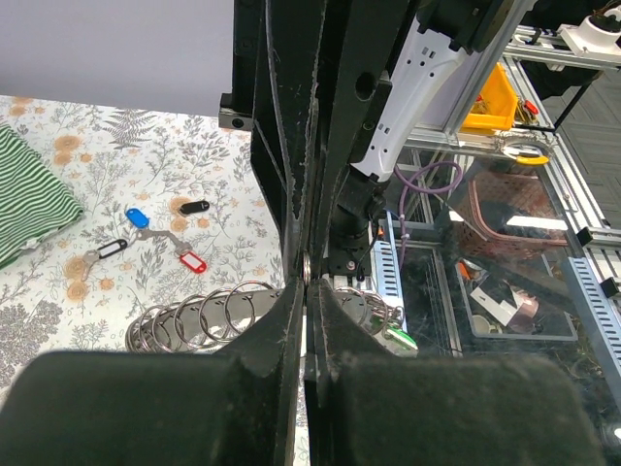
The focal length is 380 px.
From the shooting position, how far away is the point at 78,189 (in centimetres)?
64.0

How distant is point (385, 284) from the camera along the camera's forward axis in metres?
0.610

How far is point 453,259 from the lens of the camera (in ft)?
2.182

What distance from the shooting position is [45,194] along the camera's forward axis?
61.1cm

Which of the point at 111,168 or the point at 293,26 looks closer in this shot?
the point at 293,26

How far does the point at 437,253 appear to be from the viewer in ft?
2.192

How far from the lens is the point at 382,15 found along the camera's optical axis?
129 mm

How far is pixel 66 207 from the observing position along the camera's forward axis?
60.1cm

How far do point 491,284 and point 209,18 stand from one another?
68.9 centimetres

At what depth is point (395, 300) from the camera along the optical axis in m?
0.600

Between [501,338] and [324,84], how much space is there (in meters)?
0.576

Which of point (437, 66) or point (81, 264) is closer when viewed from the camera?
point (437, 66)

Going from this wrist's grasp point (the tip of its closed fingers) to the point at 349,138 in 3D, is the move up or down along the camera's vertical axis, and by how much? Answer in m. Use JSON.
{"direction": "up", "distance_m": 0.057}

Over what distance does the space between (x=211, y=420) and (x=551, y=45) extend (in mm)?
1518

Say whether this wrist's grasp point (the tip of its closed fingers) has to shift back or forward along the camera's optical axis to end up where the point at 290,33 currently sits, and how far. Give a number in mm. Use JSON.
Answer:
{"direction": "back", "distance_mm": 23}

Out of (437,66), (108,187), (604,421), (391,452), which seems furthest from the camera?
(108,187)

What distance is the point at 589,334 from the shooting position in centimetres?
61.5

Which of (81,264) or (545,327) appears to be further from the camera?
(545,327)

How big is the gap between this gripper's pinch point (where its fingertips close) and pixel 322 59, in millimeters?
85

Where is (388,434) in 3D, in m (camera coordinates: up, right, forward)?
(-0.015, 0.006, 0.029)

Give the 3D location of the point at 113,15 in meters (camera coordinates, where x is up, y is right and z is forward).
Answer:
(0.402, -0.360, 0.671)

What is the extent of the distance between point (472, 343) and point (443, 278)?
0.115 m

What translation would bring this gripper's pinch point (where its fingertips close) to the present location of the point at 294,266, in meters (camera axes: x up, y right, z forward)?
(0.007, -0.004, 0.000)

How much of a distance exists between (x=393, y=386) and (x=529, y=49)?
1.405 meters

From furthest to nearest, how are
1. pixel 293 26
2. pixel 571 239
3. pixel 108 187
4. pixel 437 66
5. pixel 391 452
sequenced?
pixel 571 239 > pixel 108 187 > pixel 437 66 > pixel 293 26 > pixel 391 452

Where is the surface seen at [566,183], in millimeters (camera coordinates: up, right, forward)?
(119, 559, 824)

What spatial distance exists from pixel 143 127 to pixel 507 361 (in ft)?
2.723
